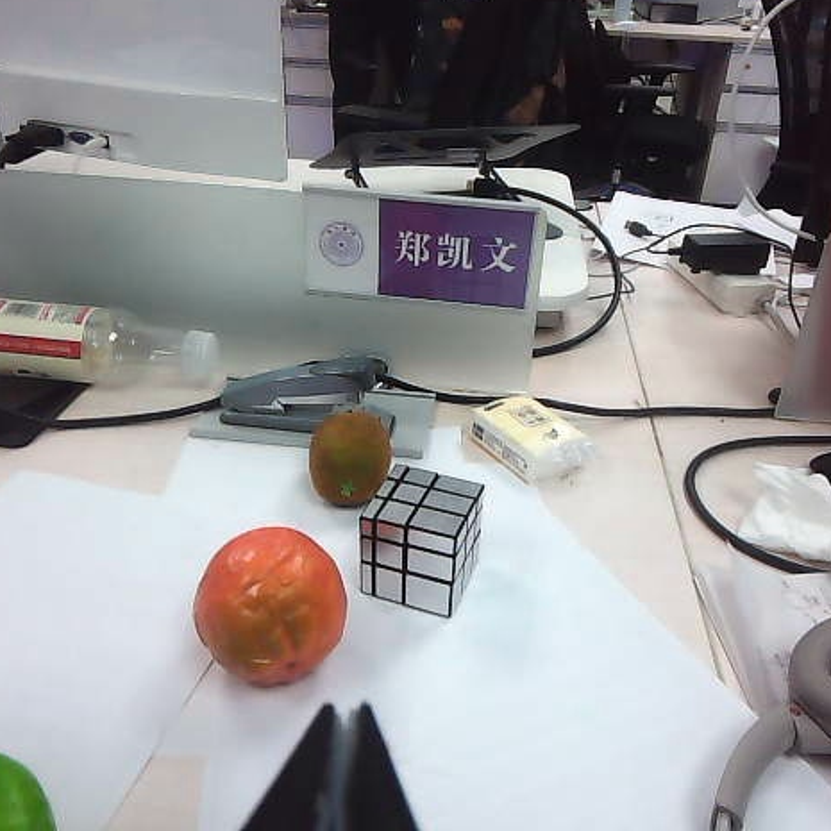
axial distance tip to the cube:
0.28 metres.
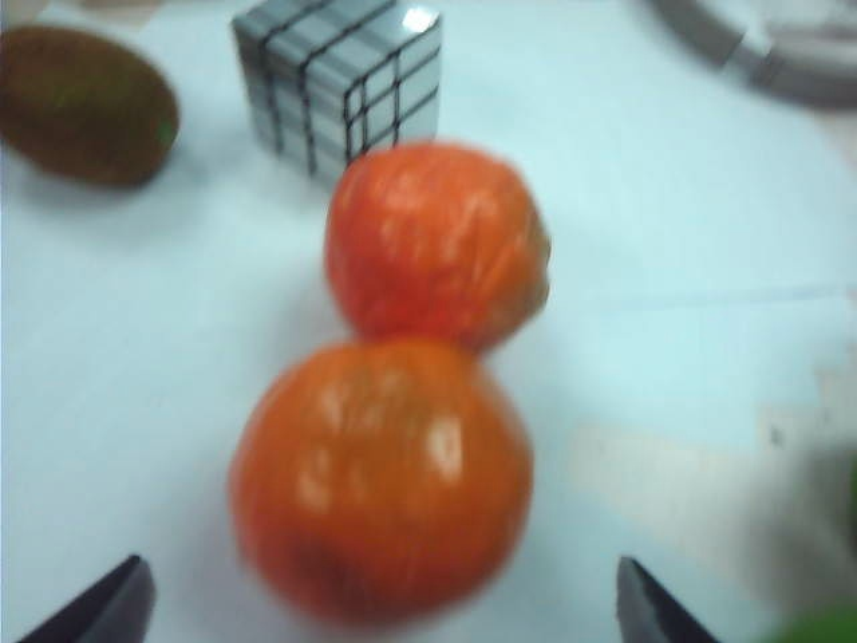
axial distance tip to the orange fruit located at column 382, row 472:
0.03 metres.
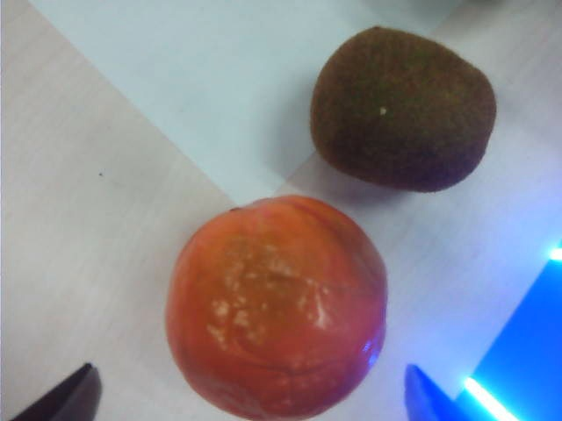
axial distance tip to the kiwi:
0.07 metres.
